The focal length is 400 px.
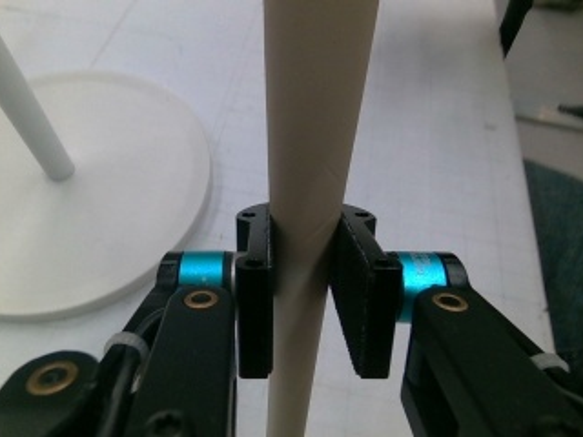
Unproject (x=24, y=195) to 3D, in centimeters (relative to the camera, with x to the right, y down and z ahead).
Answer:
(-17.9, -1.5, 25.0)

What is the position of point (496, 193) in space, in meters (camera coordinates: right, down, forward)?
(0.155, -0.019, 0.312)

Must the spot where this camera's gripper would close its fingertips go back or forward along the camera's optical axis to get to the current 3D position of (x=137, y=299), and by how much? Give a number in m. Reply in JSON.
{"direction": "forward", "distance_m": 0.122}

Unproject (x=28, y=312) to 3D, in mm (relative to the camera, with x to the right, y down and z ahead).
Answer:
(-149, 53, 212)

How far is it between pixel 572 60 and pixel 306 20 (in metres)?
1.74

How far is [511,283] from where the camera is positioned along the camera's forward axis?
27.2cm

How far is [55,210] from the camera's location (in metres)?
0.25

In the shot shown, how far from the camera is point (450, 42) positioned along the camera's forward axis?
0.41 metres

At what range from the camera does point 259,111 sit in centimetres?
33.0

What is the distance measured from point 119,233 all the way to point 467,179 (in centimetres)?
25.9

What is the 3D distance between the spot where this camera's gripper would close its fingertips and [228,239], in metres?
0.16

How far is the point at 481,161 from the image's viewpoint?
32.7cm

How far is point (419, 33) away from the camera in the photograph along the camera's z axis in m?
0.41

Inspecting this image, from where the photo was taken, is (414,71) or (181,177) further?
(414,71)

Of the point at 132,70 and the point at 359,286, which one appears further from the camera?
the point at 132,70

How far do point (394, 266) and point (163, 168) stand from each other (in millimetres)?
233

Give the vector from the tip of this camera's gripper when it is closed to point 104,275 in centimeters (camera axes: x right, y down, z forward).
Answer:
(-11.4, 2.8, 11.6)

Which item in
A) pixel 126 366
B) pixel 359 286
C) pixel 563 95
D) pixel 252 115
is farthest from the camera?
pixel 563 95

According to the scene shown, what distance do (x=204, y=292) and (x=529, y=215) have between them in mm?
302

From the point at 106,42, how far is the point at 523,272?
39.5 cm

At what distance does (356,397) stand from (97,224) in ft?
0.62

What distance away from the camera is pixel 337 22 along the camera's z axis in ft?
0.20

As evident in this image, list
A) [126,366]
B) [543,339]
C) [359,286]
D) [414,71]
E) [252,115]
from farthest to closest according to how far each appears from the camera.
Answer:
[414,71], [252,115], [543,339], [359,286], [126,366]

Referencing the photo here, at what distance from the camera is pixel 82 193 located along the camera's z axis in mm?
256

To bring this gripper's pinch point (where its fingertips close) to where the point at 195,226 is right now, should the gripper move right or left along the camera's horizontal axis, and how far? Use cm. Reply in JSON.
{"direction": "left", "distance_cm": 6.7}

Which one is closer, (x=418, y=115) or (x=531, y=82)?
(x=418, y=115)

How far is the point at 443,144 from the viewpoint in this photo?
0.33m
